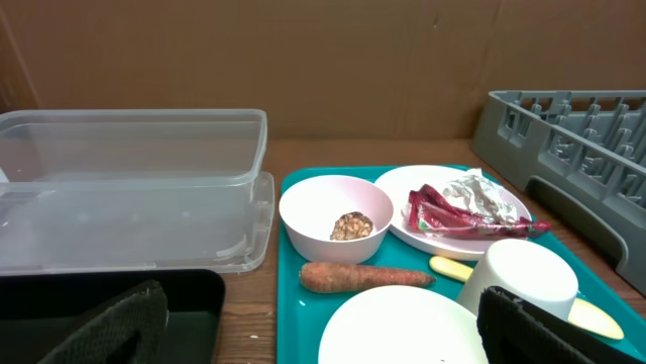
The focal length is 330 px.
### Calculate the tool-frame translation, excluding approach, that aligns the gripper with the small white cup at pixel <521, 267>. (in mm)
right: 134 millimeters and down: 76 millimeters

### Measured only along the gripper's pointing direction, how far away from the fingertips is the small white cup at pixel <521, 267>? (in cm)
10.2 centimeters

